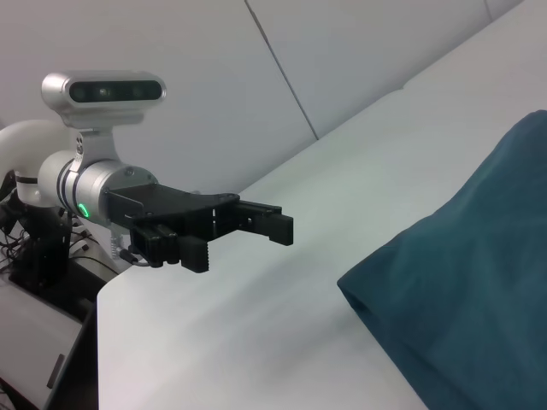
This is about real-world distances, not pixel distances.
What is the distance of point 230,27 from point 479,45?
0.404 meters

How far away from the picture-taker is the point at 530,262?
379 millimetres

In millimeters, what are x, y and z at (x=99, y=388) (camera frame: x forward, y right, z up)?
(566, -193, -196)

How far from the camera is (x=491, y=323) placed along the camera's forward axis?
35.1 cm

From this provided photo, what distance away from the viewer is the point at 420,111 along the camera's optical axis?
74.7cm

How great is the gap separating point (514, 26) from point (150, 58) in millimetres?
579

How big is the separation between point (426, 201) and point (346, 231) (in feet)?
0.299

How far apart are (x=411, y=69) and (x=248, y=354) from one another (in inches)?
25.22

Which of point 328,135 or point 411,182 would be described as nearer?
point 411,182

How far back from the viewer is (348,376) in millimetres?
386

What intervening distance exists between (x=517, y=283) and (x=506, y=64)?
46.4cm

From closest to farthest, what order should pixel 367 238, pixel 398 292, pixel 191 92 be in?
1. pixel 398 292
2. pixel 367 238
3. pixel 191 92

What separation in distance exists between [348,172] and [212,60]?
0.293m

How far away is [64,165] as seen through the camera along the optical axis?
17.96 inches

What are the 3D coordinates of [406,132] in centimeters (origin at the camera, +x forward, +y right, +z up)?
(71.1, 17.5, 10.2)

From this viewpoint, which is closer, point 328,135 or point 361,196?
point 361,196

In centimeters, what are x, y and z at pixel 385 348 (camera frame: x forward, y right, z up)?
(38.0, 7.9, -10.3)

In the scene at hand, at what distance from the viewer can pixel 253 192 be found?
831mm

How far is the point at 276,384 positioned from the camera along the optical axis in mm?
419

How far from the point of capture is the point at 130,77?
0.437m

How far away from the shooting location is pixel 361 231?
55.4 cm

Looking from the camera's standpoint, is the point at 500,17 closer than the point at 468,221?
No

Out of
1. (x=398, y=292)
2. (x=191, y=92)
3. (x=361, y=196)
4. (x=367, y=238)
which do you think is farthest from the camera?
(x=191, y=92)
